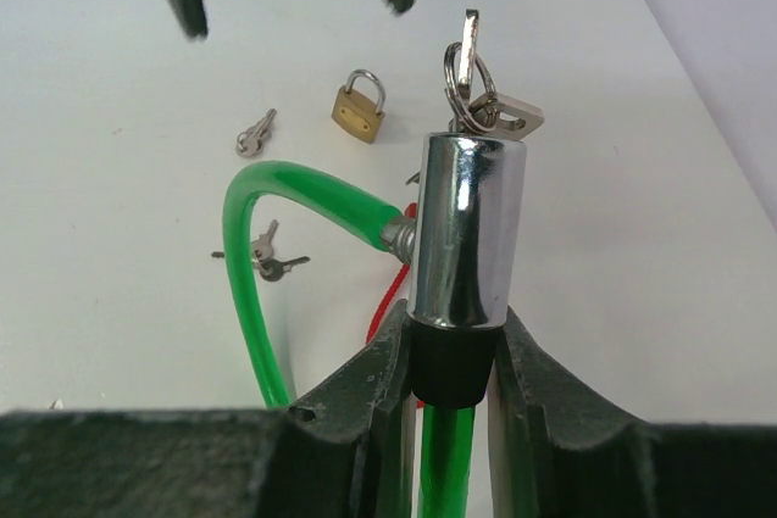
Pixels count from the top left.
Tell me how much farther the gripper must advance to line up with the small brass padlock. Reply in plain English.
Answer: Depth-wise, along the approach, the small brass padlock lies in front of the fingers by 0.240 metres.
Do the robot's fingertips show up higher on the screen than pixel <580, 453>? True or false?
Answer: True.
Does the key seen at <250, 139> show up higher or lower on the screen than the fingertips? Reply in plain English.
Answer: In the image, the key seen at <250, 139> appears higher than the fingertips.
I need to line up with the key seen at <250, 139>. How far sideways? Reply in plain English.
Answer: I need to move sideways to line up with the key seen at <250, 139>, and the move is 0.143 metres left.
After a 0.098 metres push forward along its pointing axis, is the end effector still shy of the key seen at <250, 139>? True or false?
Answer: true
